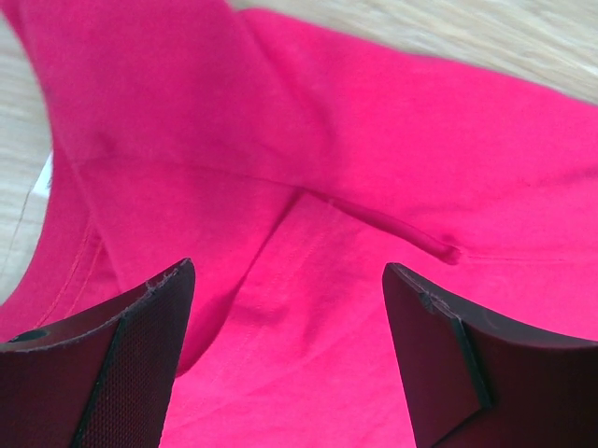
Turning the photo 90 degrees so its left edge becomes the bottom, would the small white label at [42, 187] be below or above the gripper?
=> below
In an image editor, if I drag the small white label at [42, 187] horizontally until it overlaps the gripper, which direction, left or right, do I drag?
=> right
